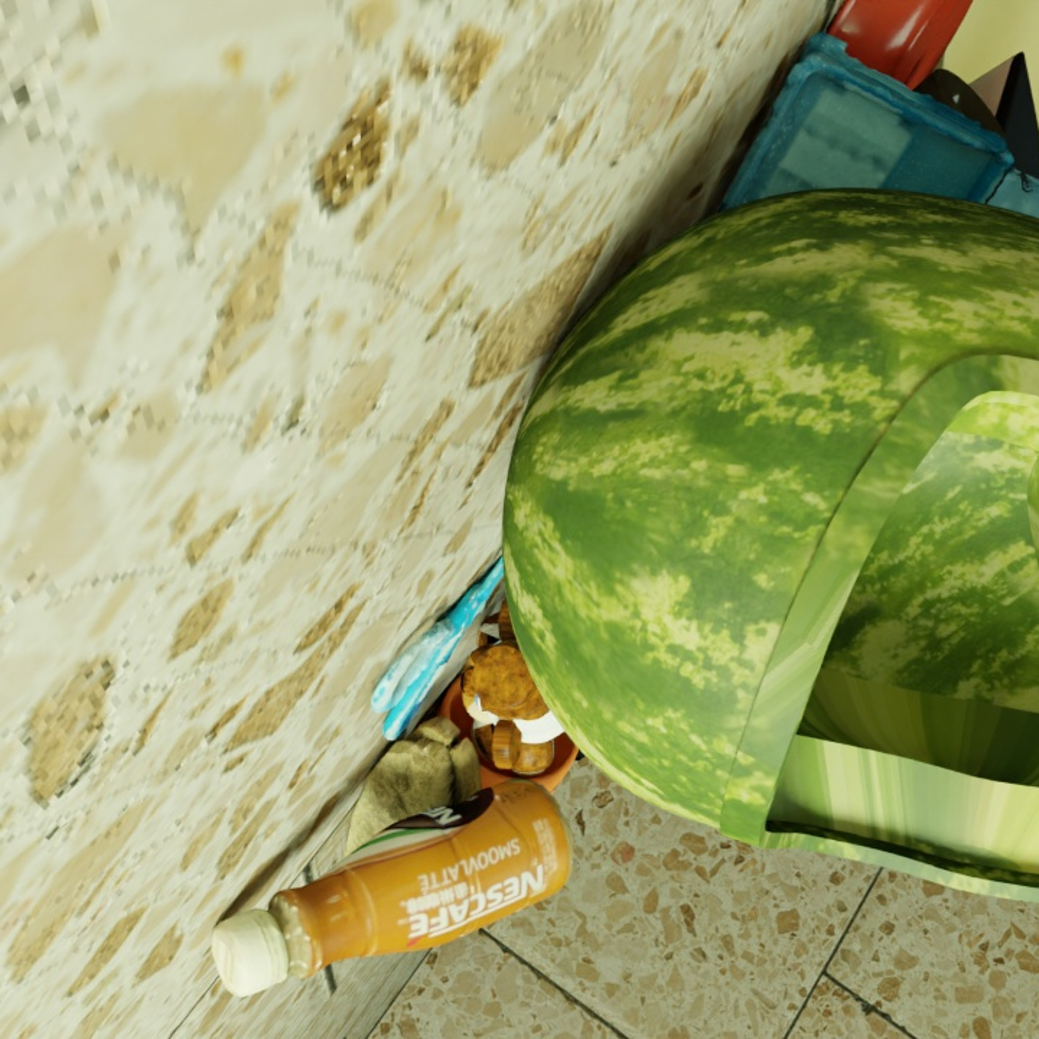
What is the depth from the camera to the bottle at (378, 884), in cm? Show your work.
Opposite edges: (214, 969), (567, 827)
Physical size across the line of sight ≈ 17.1 cm
Apparent size = √((567 - 214)² + (969 - 827)²) = 380 px
Focal length ≈ 1320 px
Depth = focal length × physical size / apparent size = 1320 × 17.1 / 380 = 59.4 cm
